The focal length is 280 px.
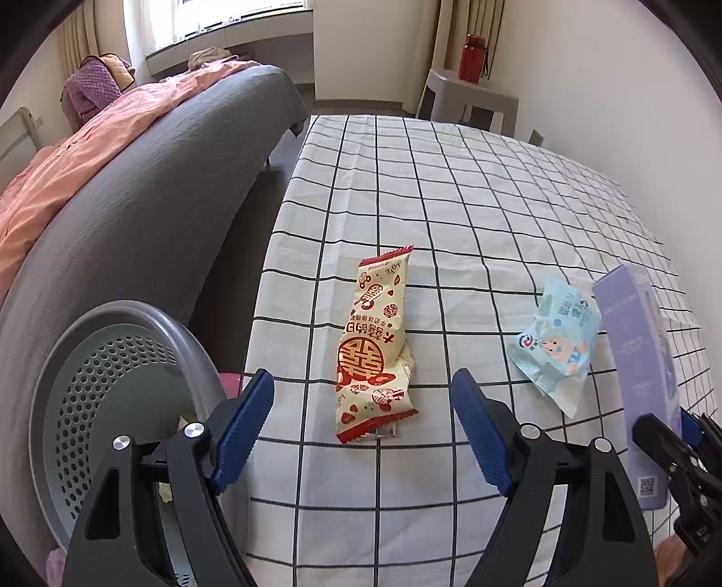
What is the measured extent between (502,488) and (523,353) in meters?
0.14

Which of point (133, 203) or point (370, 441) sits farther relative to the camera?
point (133, 203)

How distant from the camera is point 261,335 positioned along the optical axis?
0.581ft

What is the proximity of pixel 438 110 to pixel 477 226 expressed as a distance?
713 mm

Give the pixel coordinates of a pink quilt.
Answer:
[90,149]

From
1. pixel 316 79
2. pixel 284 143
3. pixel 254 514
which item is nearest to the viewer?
pixel 254 514

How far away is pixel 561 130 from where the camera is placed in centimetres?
67.1

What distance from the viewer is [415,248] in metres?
0.23

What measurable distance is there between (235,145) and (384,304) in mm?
611

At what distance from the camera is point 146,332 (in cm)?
18.4

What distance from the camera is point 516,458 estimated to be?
0.06m

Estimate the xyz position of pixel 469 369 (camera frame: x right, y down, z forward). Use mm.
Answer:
(75, 43, 178)

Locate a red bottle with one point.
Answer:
(472, 59)

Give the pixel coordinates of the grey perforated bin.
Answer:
(113, 384)

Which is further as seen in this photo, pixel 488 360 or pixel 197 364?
pixel 488 360

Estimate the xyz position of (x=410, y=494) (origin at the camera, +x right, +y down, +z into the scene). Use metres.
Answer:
(0.029, 0.109, 0.135)

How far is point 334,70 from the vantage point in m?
1.28

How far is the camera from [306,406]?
15.9 cm

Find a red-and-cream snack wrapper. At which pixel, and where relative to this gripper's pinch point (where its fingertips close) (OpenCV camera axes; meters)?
(374, 347), offset (0.008, -0.010, 0.038)

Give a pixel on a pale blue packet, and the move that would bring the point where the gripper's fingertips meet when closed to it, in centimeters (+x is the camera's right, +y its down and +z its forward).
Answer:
[557,339], offset (14.1, -1.2, 3.2)

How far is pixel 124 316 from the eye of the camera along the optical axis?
170 mm

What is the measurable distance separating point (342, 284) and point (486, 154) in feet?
1.09
